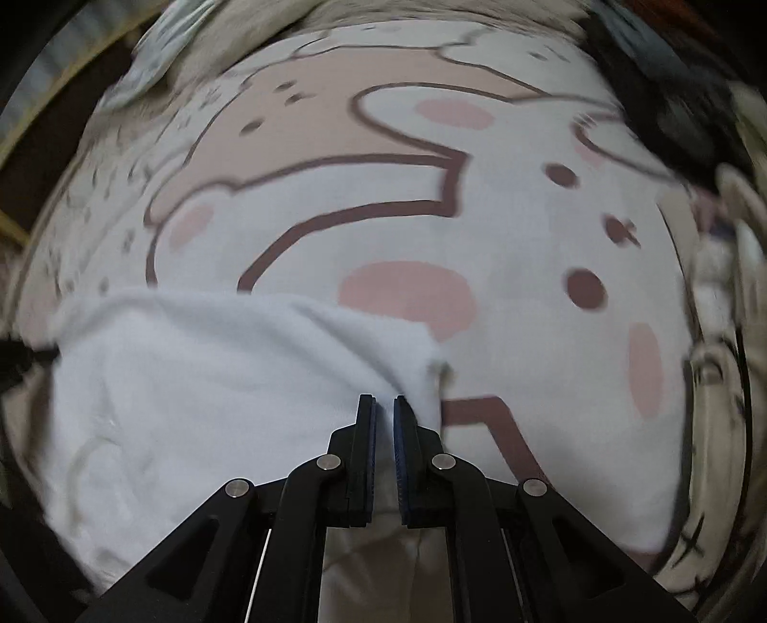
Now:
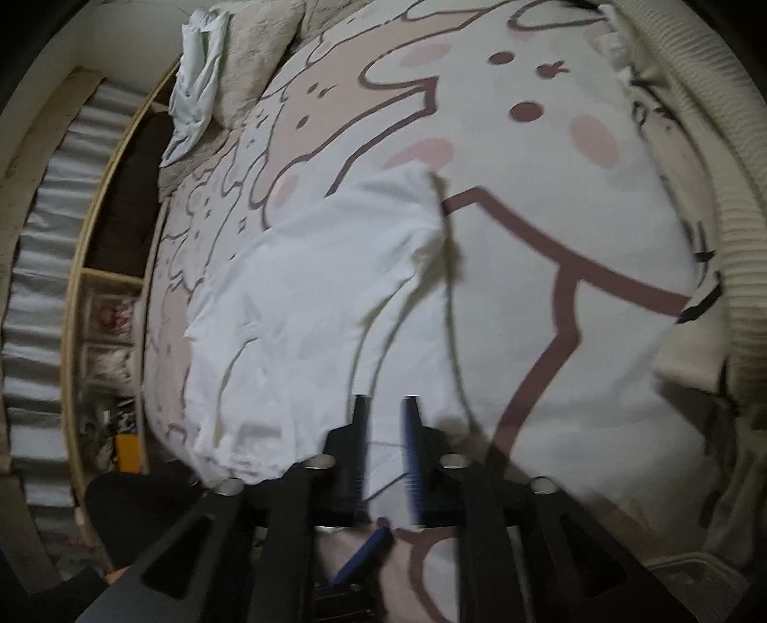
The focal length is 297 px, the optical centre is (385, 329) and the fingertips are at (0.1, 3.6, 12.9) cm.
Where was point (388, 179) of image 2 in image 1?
[359, 328]
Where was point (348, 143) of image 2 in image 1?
[302, 196]
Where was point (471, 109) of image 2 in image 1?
[513, 241]
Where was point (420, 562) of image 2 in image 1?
out of view
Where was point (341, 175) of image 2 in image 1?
[275, 250]
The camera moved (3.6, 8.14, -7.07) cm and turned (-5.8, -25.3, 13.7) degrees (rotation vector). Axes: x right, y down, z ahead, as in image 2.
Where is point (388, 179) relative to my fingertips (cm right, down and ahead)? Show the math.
Match in image 1: (359, 328)
Lens distortion: small
With the camera's turn undone = (359, 328) rotated by (5.8, 25.3, -13.7) degrees = (491, 287)
Parallax in y = 287 − 179 = 108 px
Pixels from centre = 287 − 329 = -42 px
Depth = (focal length × move down − pixels from centre × move ahead) / parallax = (297 × 8.14 − (-42) × (-7.07)) / 108 = (2417.58 − 296.94) / 108 = 2120.64 / 108 = 19.6 cm
Right of the camera ≈ 0.2 cm
Down from the camera ≈ -10.8 cm
From the fingertips = (right, down, depth) − fingertips = (0.2, -10.8, 19.6) − (0.1, 3.6, 12.9) = (0.1, -14.4, 6.7) cm
Between the fingers? no
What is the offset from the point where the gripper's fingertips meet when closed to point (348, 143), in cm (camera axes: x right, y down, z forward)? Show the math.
Match in image 1: (302, 196)
Lens distortion: significant, but it mostly cancels in the depth
With the camera's turn undone = (302, 196) rotated by (5.8, 25.3, -13.7) degrees = (401, 174)
Parallax in x = 401 − 348 = 53 px
Pixels from centre = 401 − 385 = 16 px
Depth = (focal length × move right − pixels from centre × move ahead) / parallax = (297 × 3.6 − 16 × (-7.07)) / 53 = (1069.2 − (-113.12)) / 53 = 1182.32 / 53 = 22.3 cm
Right of the camera ≈ -3.3 cm
Down from the camera ≈ -16.4 cm
From the fingertips = (right, down, depth) − fingertips = (-3.3, -16.4, 22.3) − (0.1, 3.6, 12.9) = (-3.4, -20.0, 9.4) cm
Between the fingers? no
